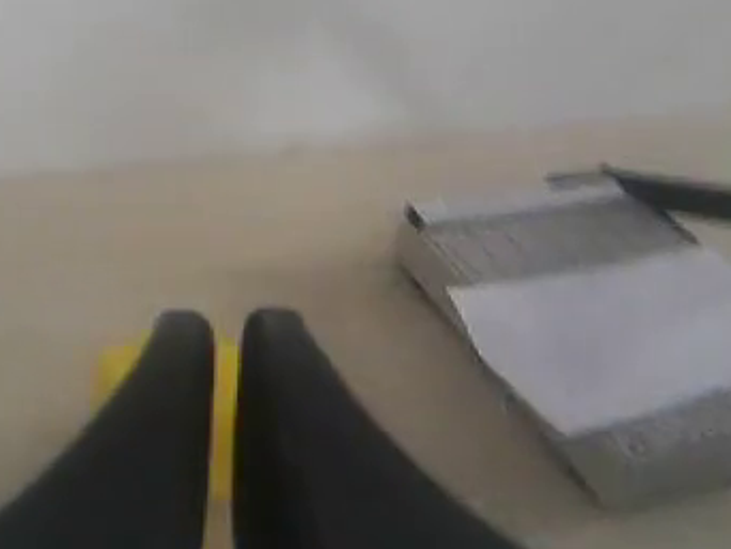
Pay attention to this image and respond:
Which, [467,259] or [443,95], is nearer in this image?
[467,259]

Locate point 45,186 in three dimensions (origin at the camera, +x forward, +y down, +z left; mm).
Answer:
(711, -59, 221)

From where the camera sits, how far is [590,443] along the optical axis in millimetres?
545

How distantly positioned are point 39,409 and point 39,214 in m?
0.187

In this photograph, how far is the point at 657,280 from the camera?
0.646m

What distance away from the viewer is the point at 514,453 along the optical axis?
55.8 centimetres

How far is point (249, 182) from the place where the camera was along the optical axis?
74.9 cm

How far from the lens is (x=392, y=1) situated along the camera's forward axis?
0.743 metres

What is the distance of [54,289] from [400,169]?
0.931 ft

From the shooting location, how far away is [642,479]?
524 millimetres

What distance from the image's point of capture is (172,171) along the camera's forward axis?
749 millimetres

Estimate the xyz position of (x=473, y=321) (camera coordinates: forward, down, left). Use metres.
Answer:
(0.608, 0.025, -0.059)

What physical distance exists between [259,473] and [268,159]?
68.6 centimetres

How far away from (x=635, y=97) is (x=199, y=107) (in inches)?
14.54

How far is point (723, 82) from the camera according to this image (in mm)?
912

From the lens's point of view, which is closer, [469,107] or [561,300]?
[561,300]

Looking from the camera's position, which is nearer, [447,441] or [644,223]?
[447,441]

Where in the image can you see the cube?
(112, 368)
